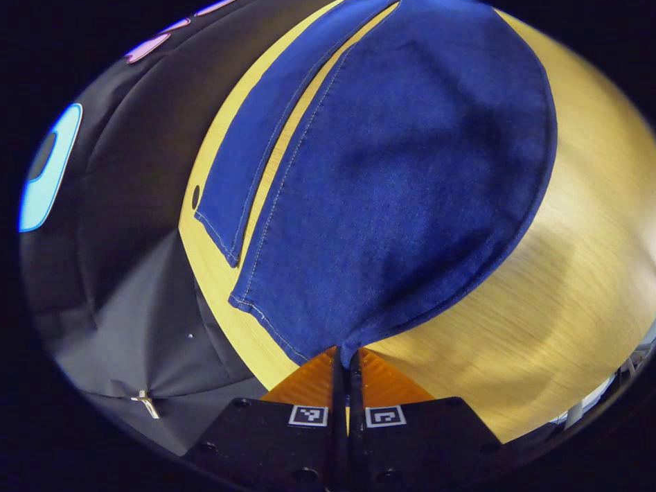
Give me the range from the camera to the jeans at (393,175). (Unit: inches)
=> 4.6
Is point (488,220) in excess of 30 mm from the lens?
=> yes
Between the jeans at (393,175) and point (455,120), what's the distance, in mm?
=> 52
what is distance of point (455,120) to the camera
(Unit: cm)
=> 8.6
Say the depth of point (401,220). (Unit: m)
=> 0.113
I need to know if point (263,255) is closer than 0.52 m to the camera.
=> yes
